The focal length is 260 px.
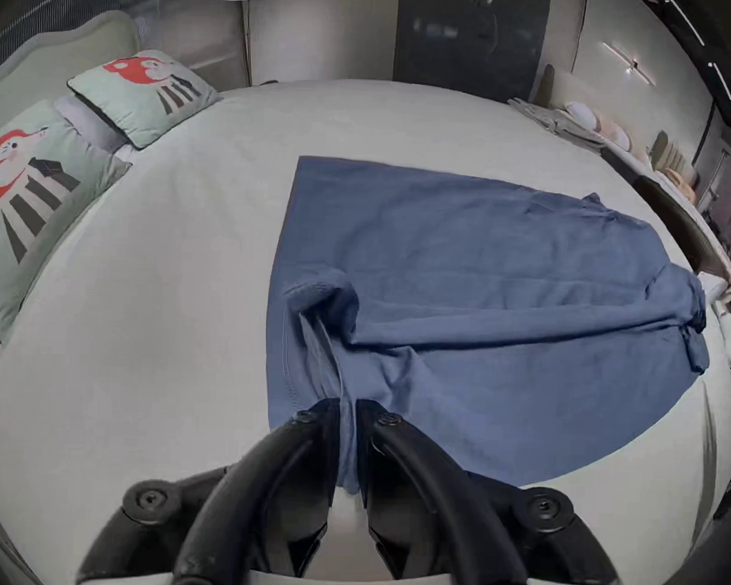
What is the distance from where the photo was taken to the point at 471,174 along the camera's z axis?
11.89 inches

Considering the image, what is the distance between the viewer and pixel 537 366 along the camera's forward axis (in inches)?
6.05

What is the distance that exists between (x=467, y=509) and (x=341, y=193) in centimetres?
26.0

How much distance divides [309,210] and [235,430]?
0.632 feet

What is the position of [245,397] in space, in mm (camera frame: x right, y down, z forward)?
(-70, 62, 133)

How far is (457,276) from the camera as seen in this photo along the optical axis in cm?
19.2

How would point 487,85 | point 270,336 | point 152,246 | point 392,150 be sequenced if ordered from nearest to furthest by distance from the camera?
point 270,336
point 152,246
point 392,150
point 487,85

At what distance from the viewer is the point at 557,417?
132 millimetres

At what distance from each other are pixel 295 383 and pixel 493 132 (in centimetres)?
61.4

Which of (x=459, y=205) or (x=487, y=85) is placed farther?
(x=487, y=85)

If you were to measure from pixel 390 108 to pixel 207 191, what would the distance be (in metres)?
0.448

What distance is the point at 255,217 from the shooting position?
226 mm

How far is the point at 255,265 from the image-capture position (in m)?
0.190

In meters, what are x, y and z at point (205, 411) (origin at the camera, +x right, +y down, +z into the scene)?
(-0.096, 0.072, 0.124)

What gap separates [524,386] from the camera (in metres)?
0.146

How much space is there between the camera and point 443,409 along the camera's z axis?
0.136 m

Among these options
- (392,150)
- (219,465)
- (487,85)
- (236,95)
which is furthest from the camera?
(487,85)

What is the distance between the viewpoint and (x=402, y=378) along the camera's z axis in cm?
14.6

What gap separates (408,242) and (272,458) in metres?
0.186

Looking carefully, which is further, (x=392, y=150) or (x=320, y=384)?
(x=392, y=150)

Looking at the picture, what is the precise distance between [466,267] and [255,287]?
0.165 meters

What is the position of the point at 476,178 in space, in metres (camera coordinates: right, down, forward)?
(0.144, -0.147, 0.291)

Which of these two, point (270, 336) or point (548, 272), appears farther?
point (548, 272)
